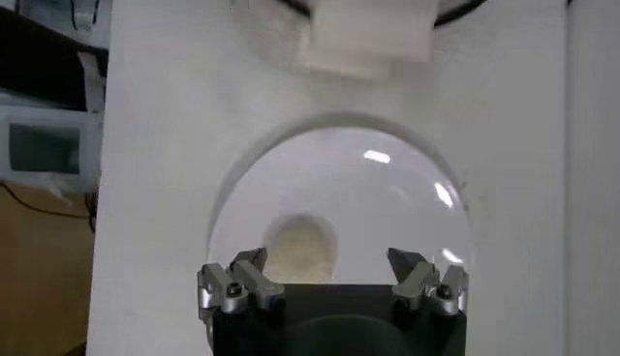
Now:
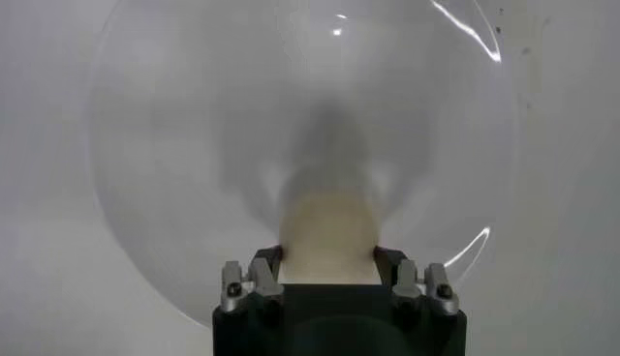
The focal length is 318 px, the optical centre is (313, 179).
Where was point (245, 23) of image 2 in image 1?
[303, 190]
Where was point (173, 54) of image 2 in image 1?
[259, 211]
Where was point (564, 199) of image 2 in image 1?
[513, 296]
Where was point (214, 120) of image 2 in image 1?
[282, 250]
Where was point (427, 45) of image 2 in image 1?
[417, 199]
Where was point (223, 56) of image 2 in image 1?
[289, 210]
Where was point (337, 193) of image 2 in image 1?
hidden
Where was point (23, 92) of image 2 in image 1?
[166, 233]
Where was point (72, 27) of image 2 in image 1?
[197, 192]
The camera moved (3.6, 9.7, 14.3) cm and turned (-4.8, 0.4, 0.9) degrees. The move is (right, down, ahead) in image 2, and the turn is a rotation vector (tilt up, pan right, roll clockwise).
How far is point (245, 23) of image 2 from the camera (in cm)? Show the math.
In image 1: (303, 190)
Lens distortion: small
Corrected for the turn = (303, 190) rotated by (4.8, -0.4, -0.9) degrees = (301, 164)
Disparity in y = 164 - 23 = 141 px
Pixels from centre = 164 - 179 = -15 px
Depth = (focal length * move down - pixels from centre * move ahead) / disparity = (318 * 9.7 - (-15) * 14.3) / 141 = (3084.6 - (-214.5)) / 141 = 3299.1 / 141 = 23.4 cm
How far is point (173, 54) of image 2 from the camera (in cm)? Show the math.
In image 1: (259, 211)
Lens distortion: small
Corrected for the turn = (259, 211) rotated by (4.8, -0.4, -0.9) degrees = (257, 185)
Disparity in y = 185 - 54 = 131 px
Pixels from centre = 185 - 179 = 6 px
Depth = (focal length * move down - pixels from centre * move ahead) / disparity = (318 * 9.7 - 6 * 14.3) / 131 = (3084.6 - 85.8) / 131 = 2998.8 / 131 = 22.9 cm
